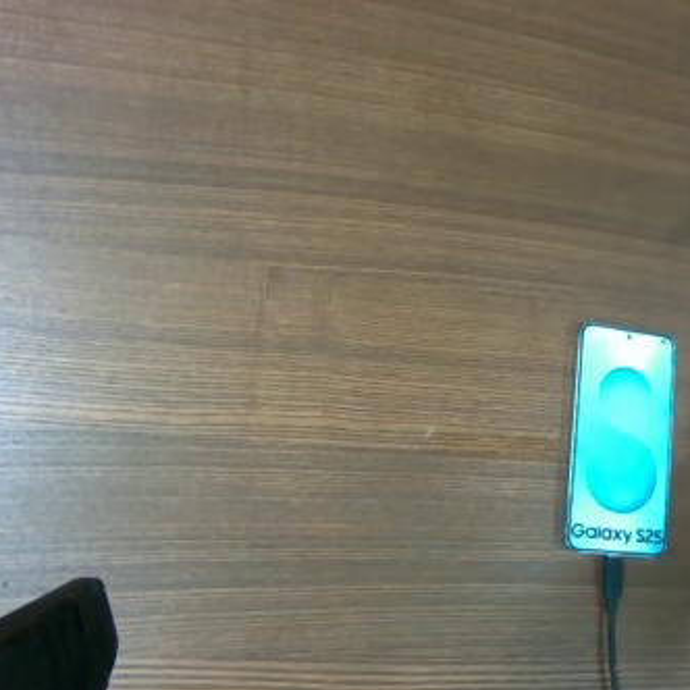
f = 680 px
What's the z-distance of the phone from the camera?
42.9 centimeters
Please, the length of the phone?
14.5 centimeters
